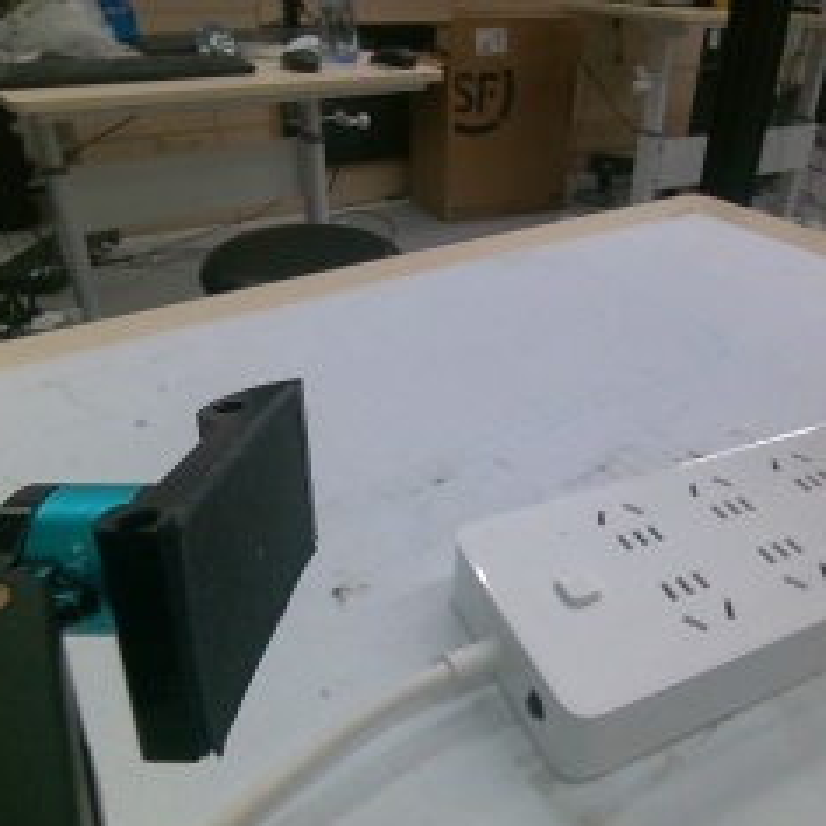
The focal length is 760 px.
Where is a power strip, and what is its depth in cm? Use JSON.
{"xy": [663, 593], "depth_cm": 24.5}
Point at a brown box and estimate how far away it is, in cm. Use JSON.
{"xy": [495, 117], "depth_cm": 260.3}
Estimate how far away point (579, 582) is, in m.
0.243
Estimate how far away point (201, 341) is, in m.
0.437
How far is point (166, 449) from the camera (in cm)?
34.7
